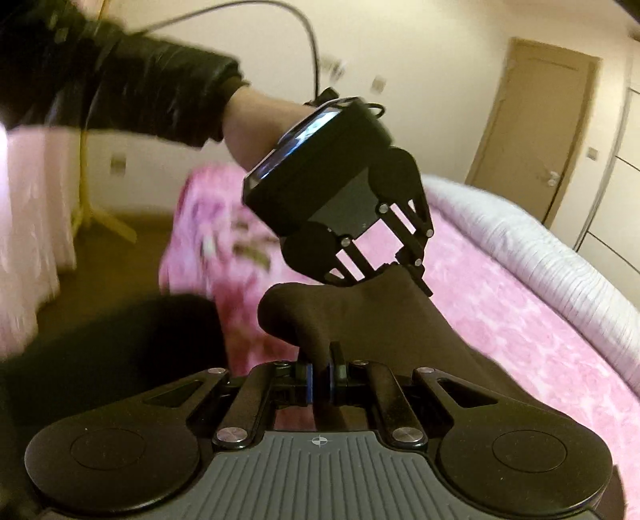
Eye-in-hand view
[request] From where the camera stands, is the pink blanket at (500, 320) or point (502, 213) closer? Not visible? Then just say "N/A".
[reply] the pink blanket at (500, 320)
